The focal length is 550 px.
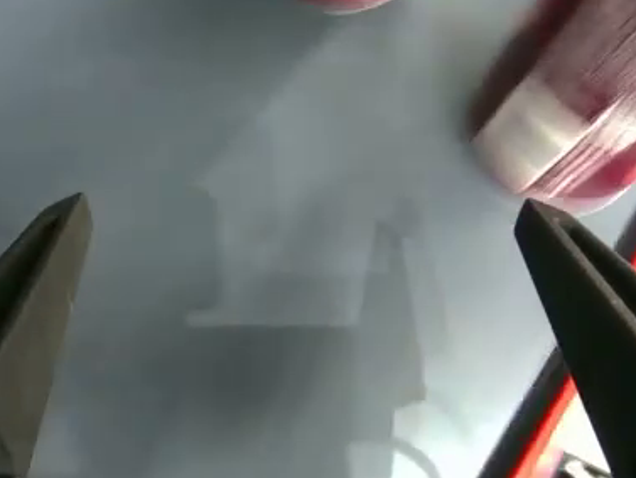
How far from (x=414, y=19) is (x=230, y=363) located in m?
0.163

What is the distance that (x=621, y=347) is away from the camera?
9.5 centimetres

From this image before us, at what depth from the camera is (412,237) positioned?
0.675ft

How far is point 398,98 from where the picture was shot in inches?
8.91

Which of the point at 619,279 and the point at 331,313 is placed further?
the point at 331,313

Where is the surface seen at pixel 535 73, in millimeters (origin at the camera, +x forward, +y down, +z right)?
(174, -50, 65)

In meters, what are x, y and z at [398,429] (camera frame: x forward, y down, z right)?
(0.182, 0.062, 0.026)

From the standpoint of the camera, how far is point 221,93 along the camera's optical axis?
223mm

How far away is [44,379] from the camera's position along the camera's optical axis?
0.095 m

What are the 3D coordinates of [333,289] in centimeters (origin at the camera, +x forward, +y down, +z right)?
(19.7, 1.8, 0.5)

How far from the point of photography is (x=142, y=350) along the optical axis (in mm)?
185

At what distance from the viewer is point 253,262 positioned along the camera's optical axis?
199mm

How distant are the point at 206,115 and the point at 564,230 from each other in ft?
0.481

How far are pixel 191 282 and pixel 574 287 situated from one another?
0.418 ft

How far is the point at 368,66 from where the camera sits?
0.231 m

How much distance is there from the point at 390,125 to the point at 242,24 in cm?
7.8

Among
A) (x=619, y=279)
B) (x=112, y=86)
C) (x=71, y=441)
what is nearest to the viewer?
(x=619, y=279)

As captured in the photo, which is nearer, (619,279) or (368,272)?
(619,279)

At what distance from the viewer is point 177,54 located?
228 millimetres

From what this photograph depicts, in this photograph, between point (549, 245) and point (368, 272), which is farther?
point (368, 272)

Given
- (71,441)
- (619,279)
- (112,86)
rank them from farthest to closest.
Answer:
(112,86) → (71,441) → (619,279)

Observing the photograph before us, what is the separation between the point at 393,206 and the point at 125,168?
0.104m

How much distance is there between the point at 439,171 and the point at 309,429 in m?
0.107
